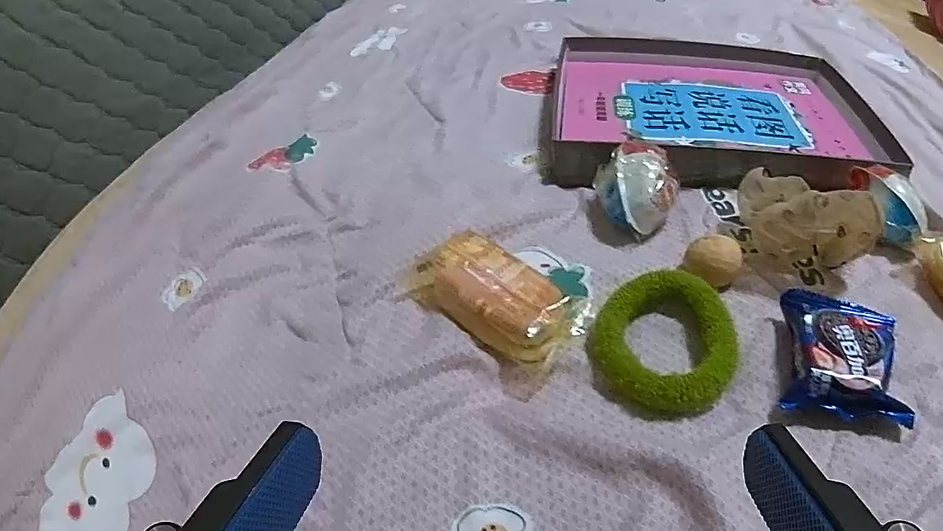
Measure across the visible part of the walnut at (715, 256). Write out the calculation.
Physical size ≈ 3.6 cm
Edges: (690, 241), (744, 274)
Size in pixels = √((744 - 690)² + (274 - 241)²) = 63 px
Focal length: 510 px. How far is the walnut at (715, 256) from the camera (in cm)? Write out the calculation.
Distance = focal length · physical size / size in pixels = 510 · 3.6 / 63 = 29.1 cm
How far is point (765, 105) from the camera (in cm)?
45.0
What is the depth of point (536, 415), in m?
0.22
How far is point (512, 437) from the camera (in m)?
0.22
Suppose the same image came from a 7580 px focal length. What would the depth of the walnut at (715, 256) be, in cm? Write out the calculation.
Distance = focal length · physical size / size in pixels = 7580 · 3.6 / 63 = 433.1 cm
